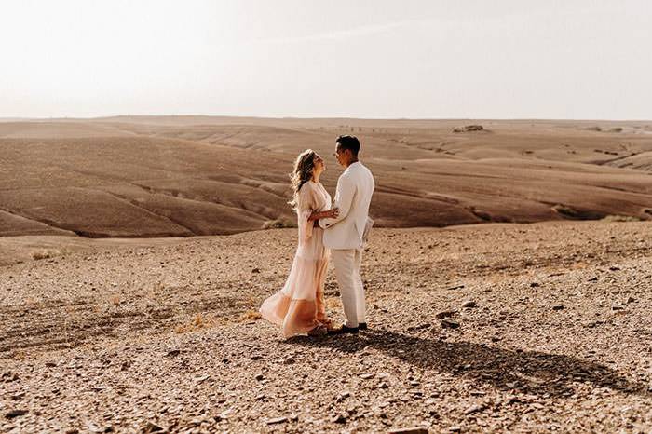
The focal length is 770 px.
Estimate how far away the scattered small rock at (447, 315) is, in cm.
993.8
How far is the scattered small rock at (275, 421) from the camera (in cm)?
616.4
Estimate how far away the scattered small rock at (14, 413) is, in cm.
676.6
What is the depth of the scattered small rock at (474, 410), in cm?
619.5
